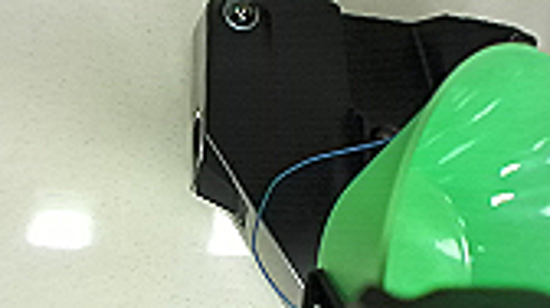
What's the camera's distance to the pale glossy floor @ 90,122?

675 millimeters.

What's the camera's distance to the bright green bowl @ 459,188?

184 millimeters.

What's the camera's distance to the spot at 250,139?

435 millimeters.

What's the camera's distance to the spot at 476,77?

154 millimeters.

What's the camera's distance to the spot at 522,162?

170 millimeters.

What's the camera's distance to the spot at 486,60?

145 millimeters.

